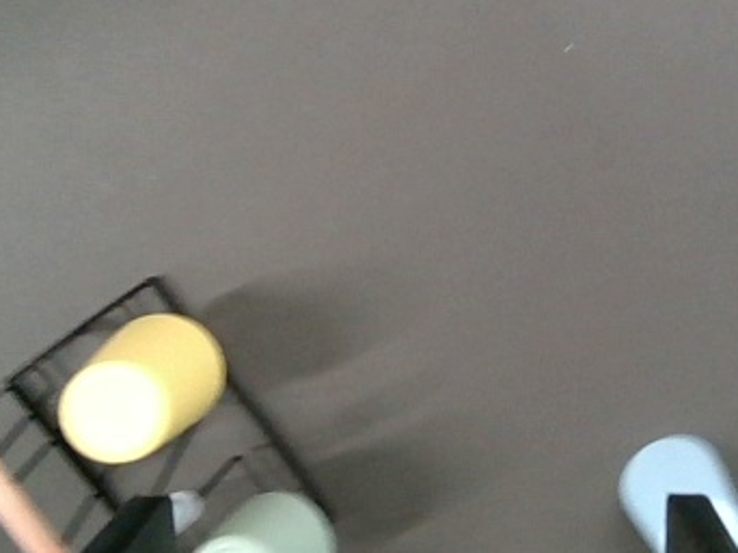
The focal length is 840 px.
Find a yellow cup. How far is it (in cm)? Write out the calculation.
Position in the image: (154, 379)
Endpoints: (100, 348), (182, 431)
Span in pixels = √((182 - 100)² + (431 - 348)²) = 117 px
Actual span ≈ 6.7 cm
Depth = focal length · actual span / span in pixels = 840 · 6.7 / 117 = 48.1 cm
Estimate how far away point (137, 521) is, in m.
0.14
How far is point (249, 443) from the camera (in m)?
0.62
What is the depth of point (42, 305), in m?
0.59
